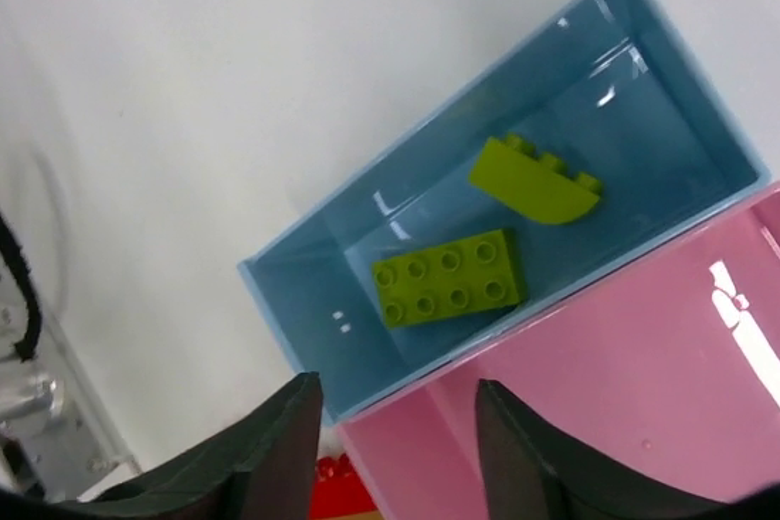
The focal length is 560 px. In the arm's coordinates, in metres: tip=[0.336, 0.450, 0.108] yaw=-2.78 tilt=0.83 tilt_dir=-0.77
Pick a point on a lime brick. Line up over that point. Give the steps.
Lime brick: at (471, 274)
Where the gripper would land: (452, 355)
Offset right in the image ≈ -0.009 m (measured in the arm's xy plane; from this camera angle, the point appears right of the landing spot)
Offset up in the image ≈ 0.025 m
Image right, in the arm's axes = (cos(yaw), sin(yaw)) = (cos(-2.78), sin(-2.78)) = (-0.935, -0.354)
Image up, in the arm's axes = (-sin(yaw), cos(yaw)) = (0.354, -0.935)
Move = offset right · image right + offset up · image up = -0.009 · (-0.935, -0.354) + 0.025 · (0.354, -0.935) = (0.017, -0.020) m
Goal = tip + move = (0.336, 0.450) + (0.017, -0.020) = (0.353, 0.430) m
Distance to move = √(0.017² + (-0.020)²) = 0.026 m
Already lined up (within 0.02 m)? 0.026 ≥ 0.02, so no
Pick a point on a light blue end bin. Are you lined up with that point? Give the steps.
Light blue end bin: at (603, 88)
Where the gripper would land: (452, 355)
Offset right in the image ≈ 0.041 m
Offset up in the image ≈ 0.099 m
Image right, in the arm's axes = (cos(yaw), sin(yaw)) = (cos(-2.78), sin(-2.78)) = (-0.935, -0.354)
Image up, in the arm's axes = (-sin(yaw), cos(yaw)) = (0.354, -0.935)
Move = offset right · image right + offset up · image up = 0.041 · (-0.935, -0.354) + 0.099 · (0.354, -0.935) = (-0.003, -0.107) m
Goal = tip + move = (0.336, 0.450) + (-0.003, -0.107) = (0.333, 0.343) m
Distance to move = √((-0.003)² + (-0.107)²) = 0.107 m
Lined up (within 0.02 m)? 0.107 ≥ 0.02, so no
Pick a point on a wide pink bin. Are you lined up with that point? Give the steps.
Wide pink bin: at (698, 364)
Where the gripper would land: (452, 355)
Offset right in the image ≈ 0.081 m
Offset up in the image ≈ -0.011 m
Image right, in the arm's axes = (cos(yaw), sin(yaw)) = (cos(-2.78), sin(-2.78)) = (-0.935, -0.354)
Image up, in the arm's axes = (-sin(yaw), cos(yaw)) = (0.354, -0.935)
Move = offset right · image right + offset up · image up = 0.081 · (-0.935, -0.354) + (-0.011) · (0.354, -0.935) = (-0.080, -0.018) m
Goal = tip + move = (0.336, 0.450) + (-0.080, -0.018) = (0.256, 0.432) m
Distance to move = √((-0.080)² + (-0.018)²) = 0.082 m
Lined up (within 0.02 m)? 0.082 ≥ 0.02, so no
